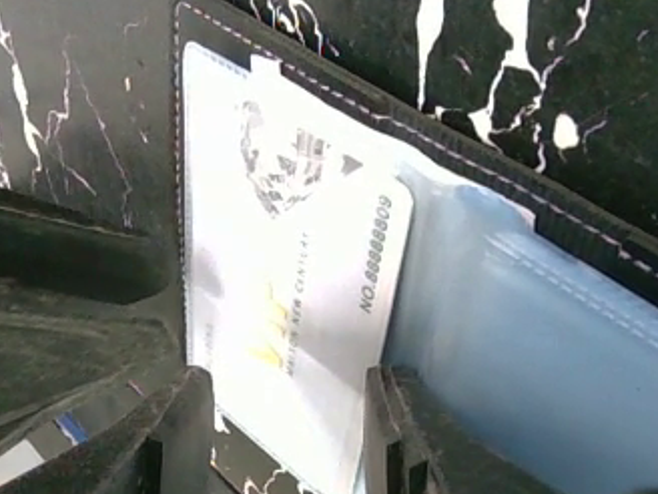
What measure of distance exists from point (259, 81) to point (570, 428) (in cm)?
8.1

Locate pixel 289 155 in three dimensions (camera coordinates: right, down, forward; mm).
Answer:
(-7, -17, 147)

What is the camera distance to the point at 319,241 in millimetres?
148

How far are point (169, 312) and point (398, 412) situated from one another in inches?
4.38

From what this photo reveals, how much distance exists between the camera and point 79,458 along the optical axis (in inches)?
3.69

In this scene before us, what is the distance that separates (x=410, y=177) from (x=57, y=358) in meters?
0.078

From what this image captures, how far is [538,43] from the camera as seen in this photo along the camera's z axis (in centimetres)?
10.6

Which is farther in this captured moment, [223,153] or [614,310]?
[223,153]

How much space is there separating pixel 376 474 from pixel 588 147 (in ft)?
0.210

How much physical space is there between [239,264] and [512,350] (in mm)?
70

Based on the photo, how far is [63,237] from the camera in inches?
6.35

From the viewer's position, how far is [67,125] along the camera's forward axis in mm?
229

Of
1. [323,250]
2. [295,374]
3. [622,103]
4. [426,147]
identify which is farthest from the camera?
[295,374]

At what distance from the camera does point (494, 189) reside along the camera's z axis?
0.117 metres

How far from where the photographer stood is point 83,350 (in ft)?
0.503

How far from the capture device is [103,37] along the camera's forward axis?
7.65 inches

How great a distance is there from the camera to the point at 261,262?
165 millimetres

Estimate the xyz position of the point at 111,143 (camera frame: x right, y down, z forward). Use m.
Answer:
(-0.058, -0.027, 0.212)

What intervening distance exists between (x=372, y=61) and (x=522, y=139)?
30mm

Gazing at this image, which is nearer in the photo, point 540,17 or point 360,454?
point 540,17

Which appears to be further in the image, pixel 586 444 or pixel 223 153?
pixel 223 153

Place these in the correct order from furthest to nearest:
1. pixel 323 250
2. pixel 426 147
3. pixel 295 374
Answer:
pixel 295 374 → pixel 323 250 → pixel 426 147

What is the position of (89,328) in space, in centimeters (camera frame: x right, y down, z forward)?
(-4.6, 1.6, 15.0)
